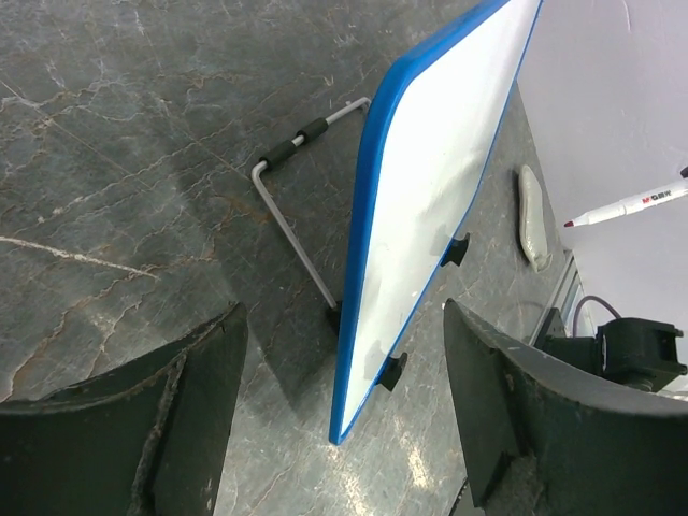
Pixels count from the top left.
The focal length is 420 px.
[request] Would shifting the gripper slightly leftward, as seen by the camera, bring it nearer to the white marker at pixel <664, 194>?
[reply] No.
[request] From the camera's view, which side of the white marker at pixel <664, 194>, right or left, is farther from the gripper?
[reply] Right.
